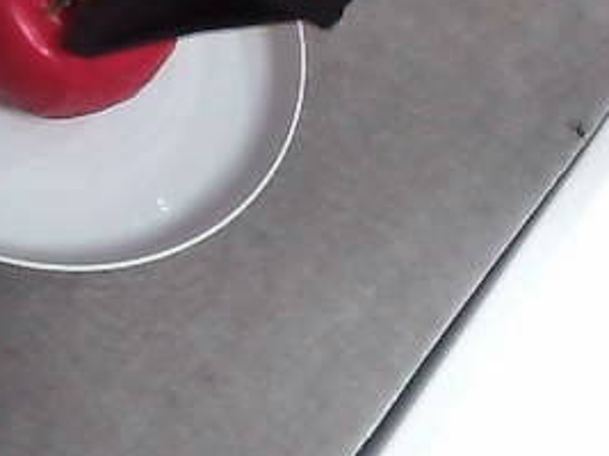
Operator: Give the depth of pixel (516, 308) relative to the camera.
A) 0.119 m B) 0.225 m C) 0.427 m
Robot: C) 0.427 m
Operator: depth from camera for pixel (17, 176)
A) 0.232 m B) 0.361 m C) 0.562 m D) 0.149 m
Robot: B) 0.361 m
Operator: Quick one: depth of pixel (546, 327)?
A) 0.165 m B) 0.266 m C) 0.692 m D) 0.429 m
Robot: D) 0.429 m
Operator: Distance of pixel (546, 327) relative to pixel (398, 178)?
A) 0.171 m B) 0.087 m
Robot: B) 0.087 m
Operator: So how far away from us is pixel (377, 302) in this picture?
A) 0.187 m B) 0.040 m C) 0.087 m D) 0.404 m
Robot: D) 0.404 m
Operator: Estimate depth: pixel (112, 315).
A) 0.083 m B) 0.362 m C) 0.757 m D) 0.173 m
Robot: B) 0.362 m
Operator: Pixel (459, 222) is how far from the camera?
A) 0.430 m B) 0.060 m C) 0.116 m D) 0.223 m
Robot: A) 0.430 m
